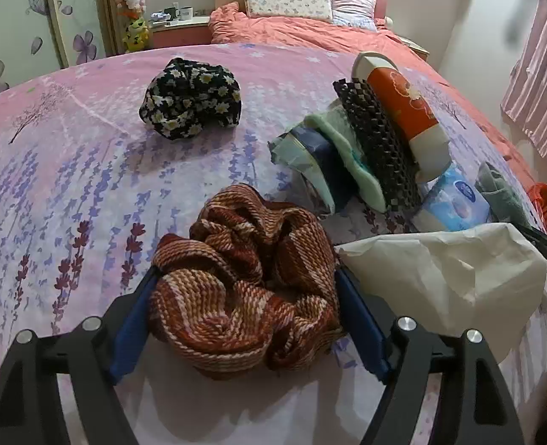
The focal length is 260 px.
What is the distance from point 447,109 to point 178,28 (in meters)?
1.803

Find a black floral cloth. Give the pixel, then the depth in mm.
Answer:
[192,100], 162 mm

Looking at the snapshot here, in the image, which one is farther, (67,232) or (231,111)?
(231,111)

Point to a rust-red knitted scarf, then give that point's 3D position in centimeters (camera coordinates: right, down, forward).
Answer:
(247, 278), at (-1.0, 2.1, 9.7)

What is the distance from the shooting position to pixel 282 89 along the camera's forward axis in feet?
0.791

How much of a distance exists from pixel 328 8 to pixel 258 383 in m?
2.199

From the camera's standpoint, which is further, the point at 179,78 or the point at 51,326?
the point at 179,78

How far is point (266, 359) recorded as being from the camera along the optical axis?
86 mm

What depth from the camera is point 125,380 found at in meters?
0.087

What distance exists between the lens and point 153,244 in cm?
12.9

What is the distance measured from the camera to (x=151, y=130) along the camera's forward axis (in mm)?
184

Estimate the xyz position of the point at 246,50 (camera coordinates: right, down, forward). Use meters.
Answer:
(-0.034, -0.241, 0.307)

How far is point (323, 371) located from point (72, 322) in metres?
0.125

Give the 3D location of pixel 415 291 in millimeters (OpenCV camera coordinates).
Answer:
(62, 30, 99)

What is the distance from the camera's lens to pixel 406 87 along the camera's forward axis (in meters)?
0.137

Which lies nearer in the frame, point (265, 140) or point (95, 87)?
point (265, 140)

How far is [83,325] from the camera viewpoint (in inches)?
2.40

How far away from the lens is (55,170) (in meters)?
0.150

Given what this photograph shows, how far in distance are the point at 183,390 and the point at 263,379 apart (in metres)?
0.035
